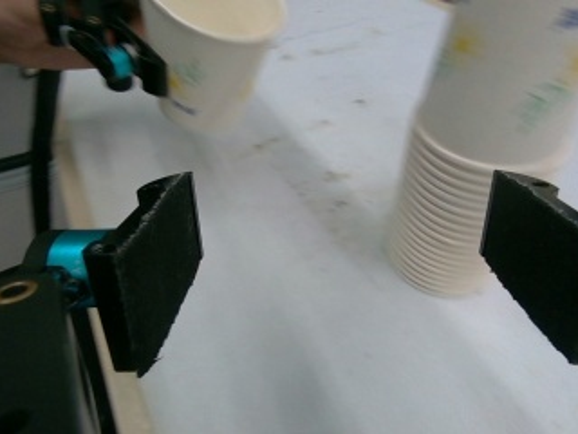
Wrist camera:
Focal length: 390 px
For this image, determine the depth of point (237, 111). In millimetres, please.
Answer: roughly 241mm
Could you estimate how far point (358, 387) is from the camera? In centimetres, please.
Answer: roughly 19.9cm
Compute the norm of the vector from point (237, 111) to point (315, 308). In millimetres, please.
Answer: roughly 128mm
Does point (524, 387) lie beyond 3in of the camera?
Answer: yes
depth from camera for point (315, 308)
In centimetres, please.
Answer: roughly 23.2cm
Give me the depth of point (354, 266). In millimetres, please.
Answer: roughly 251mm
